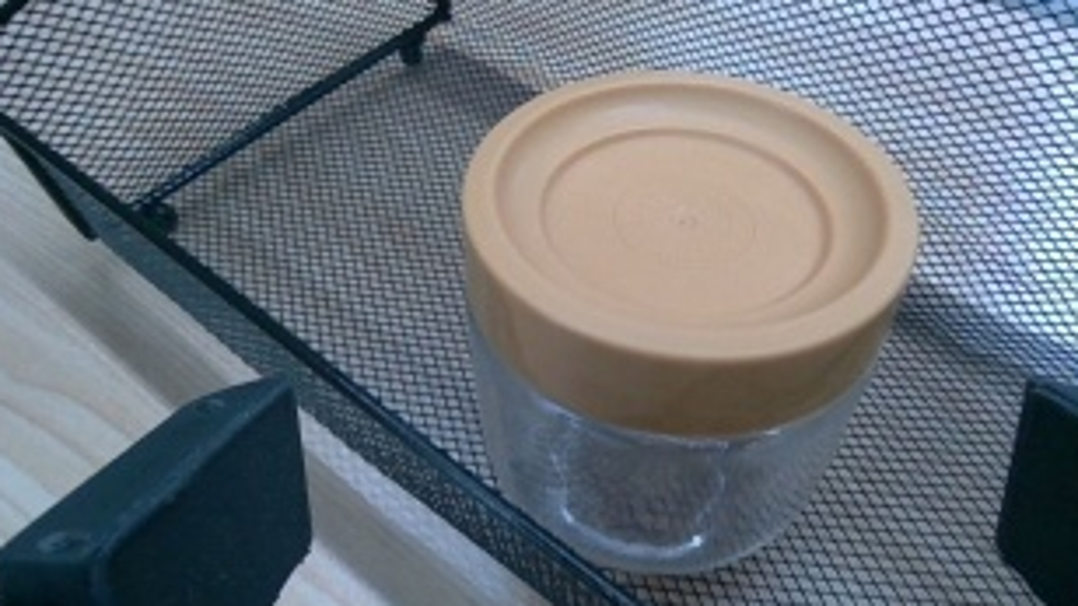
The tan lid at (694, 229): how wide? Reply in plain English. Something like 7.2 cm.
